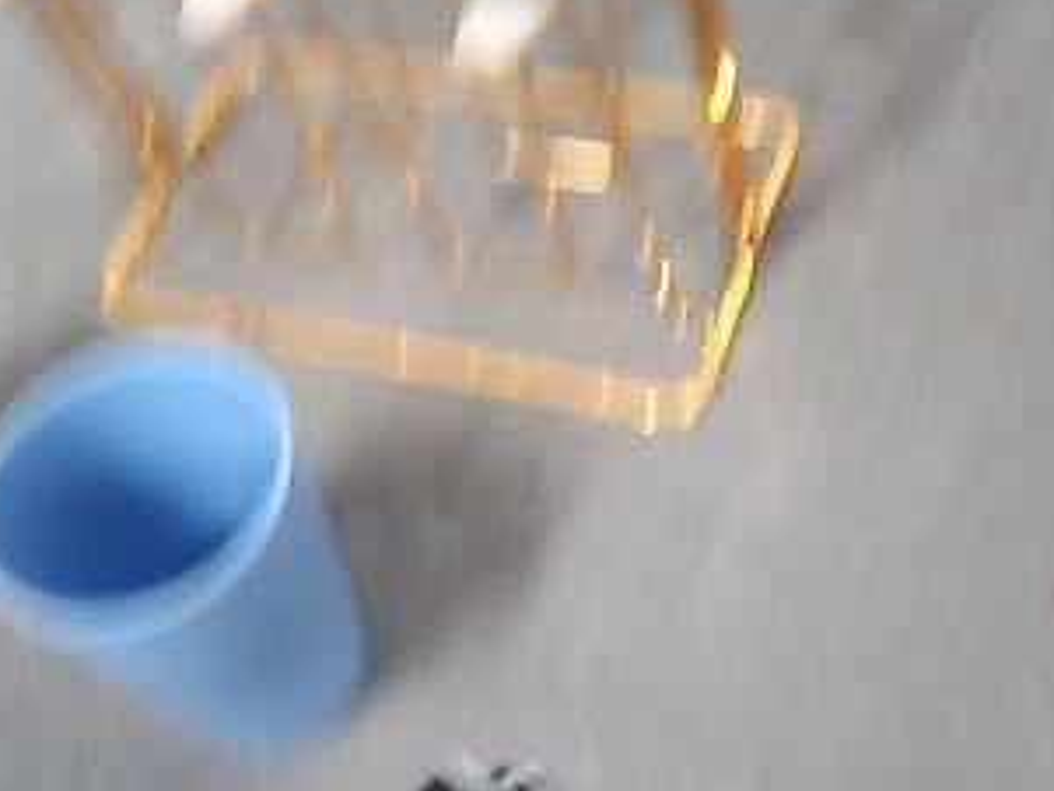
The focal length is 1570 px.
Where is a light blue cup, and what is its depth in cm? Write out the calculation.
Location: (155, 533)
Opposite edges: (83, 354), (220, 736)
Span in pixels = √((220 − 83)² + (736 − 354)²) = 406 px
Actual span ≈ 11.0 cm
Depth = focal length × actual span / span in pixels = 1570 × 11.0 / 406 = 42.5 cm
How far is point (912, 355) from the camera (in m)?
0.472
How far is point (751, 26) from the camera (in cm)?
55.9
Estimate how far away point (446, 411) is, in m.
0.502
